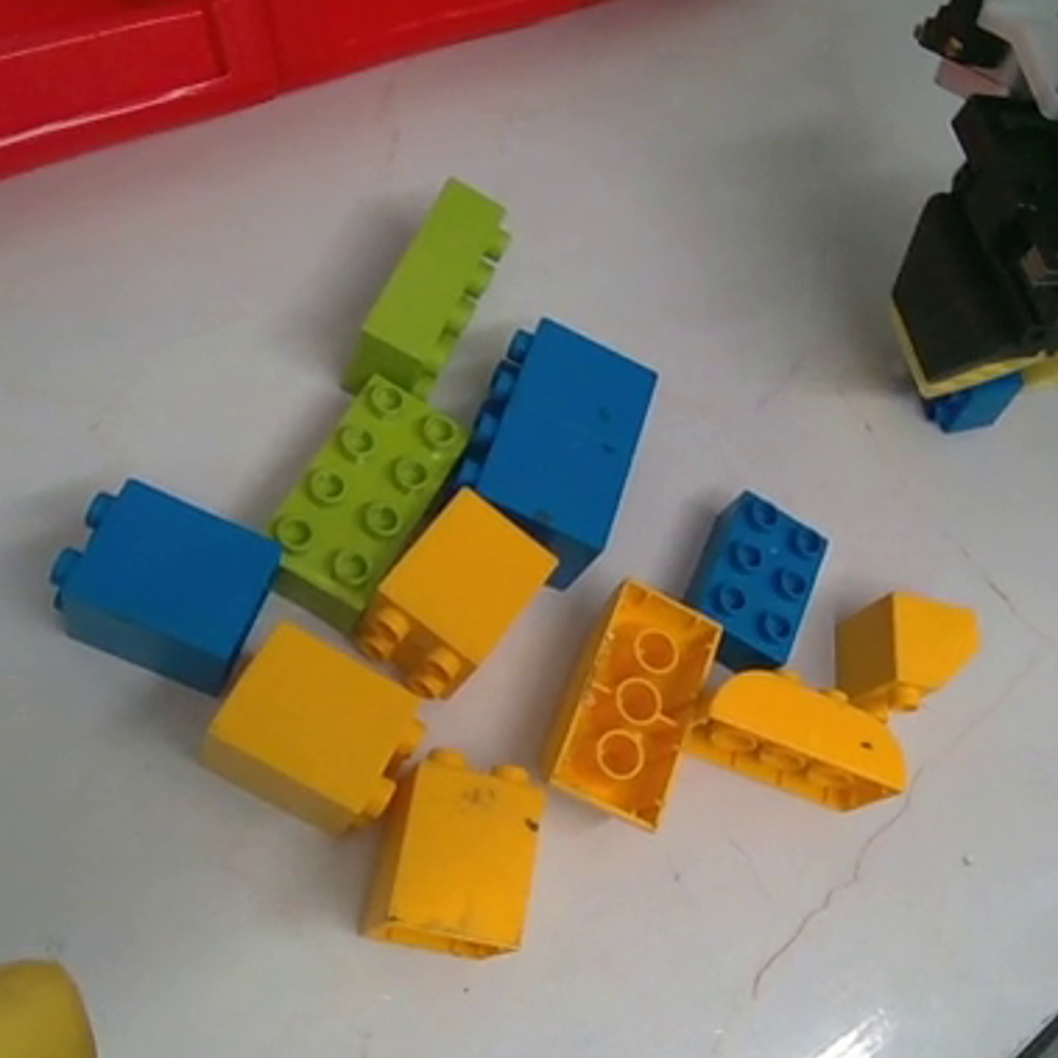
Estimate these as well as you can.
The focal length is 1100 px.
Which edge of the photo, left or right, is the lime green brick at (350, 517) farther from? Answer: right
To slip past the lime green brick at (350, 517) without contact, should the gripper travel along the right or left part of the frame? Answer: right
